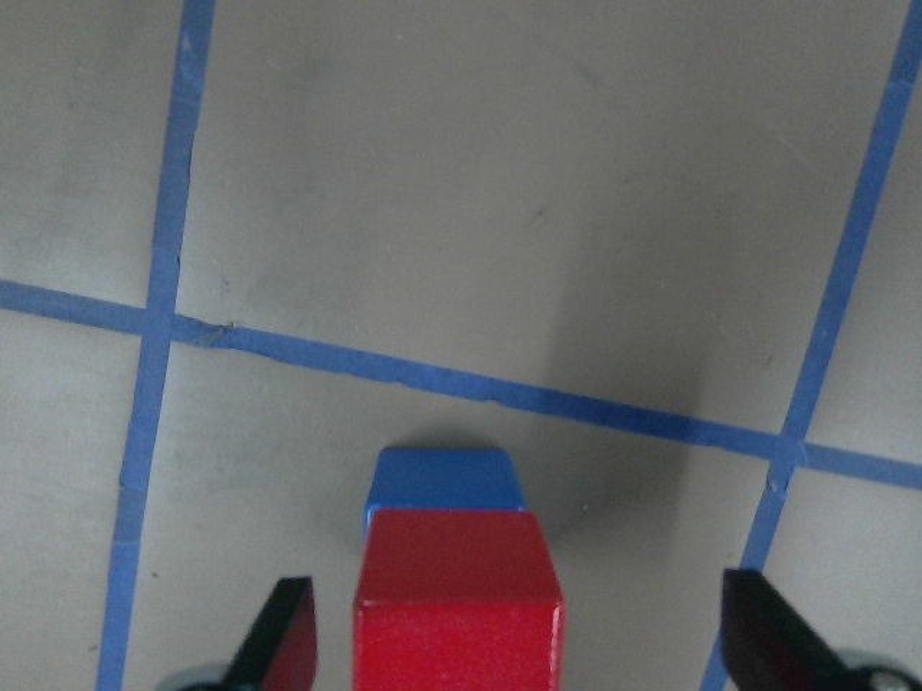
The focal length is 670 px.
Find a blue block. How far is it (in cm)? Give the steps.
Location: (414, 478)
Edge pixels: (369, 492), (515, 471)
Size in the image = √((515 − 369)² + (492 − 471)²) = 148 px
Physical size ≈ 5.1 cm
Depth = focal length × physical size / size in the image = 670 × 5.1 / 148 = 23.1 cm
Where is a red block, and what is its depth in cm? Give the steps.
Location: (458, 601)
Edge pixels: (356, 600), (562, 600)
Size in the image = 562 − 356 = 206 px
Physical size ≈ 4.8 cm
Depth = focal length × physical size / size in the image = 670 × 4.8 / 206 = 15.6 cm
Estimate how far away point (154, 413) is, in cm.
24.1
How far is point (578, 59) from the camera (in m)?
0.23
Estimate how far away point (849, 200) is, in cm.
23.8
